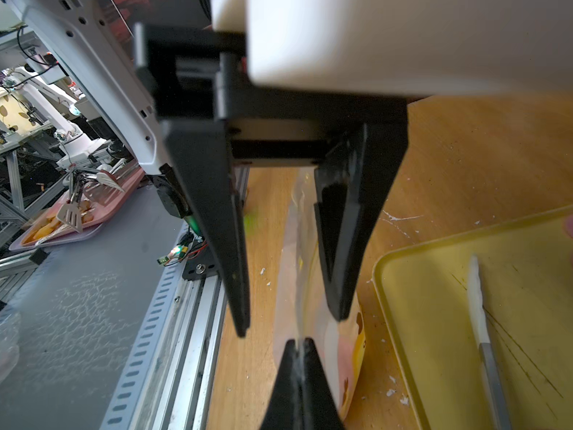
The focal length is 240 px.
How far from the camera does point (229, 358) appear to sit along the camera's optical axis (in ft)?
0.958

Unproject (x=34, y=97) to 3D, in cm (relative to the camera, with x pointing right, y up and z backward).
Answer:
(-102.8, 44.5, -102.7)

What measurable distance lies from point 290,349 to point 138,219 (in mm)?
620

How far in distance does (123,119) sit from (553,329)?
1.573 feet

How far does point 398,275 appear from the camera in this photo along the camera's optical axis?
28.5cm

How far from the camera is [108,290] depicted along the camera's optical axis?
44.8 centimetres

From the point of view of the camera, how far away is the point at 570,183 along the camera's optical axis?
29.1 cm

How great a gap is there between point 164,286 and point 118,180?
0.447 meters

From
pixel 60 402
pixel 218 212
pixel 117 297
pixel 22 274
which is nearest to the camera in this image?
pixel 218 212

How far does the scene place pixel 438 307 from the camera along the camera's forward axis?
0.248 metres

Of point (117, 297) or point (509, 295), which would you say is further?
point (117, 297)

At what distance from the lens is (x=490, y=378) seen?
18.4cm

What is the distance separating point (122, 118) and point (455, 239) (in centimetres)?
42.1

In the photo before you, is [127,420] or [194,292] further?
[194,292]

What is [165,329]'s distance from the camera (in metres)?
0.350

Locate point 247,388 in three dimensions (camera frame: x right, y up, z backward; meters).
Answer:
(-0.040, -0.171, -0.262)

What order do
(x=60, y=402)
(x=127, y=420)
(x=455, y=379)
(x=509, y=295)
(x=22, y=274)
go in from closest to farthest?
(x=455, y=379) < (x=509, y=295) < (x=127, y=420) < (x=60, y=402) < (x=22, y=274)

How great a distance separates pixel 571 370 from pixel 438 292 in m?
0.101

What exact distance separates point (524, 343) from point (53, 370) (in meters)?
0.573

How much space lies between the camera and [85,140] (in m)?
1.203

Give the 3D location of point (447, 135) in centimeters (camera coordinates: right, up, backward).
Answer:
(29.4, 13.4, -43.4)

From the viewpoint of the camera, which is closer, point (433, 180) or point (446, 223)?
point (446, 223)

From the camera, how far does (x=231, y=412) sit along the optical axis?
25.2cm
